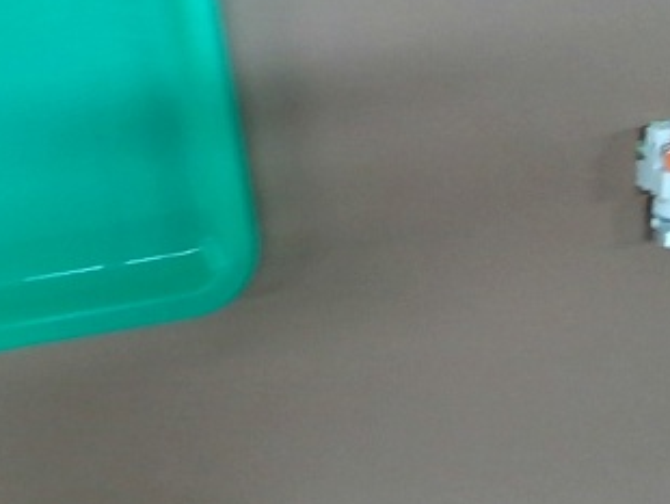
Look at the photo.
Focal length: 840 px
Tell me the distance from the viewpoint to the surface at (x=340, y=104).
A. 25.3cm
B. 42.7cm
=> B
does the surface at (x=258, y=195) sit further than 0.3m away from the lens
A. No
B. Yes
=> B
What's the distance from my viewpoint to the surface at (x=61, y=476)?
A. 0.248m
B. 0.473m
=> B
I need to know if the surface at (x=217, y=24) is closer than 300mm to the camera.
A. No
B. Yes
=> A
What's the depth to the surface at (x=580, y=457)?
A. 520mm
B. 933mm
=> A
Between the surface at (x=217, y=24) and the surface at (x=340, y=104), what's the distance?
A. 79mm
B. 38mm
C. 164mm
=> A
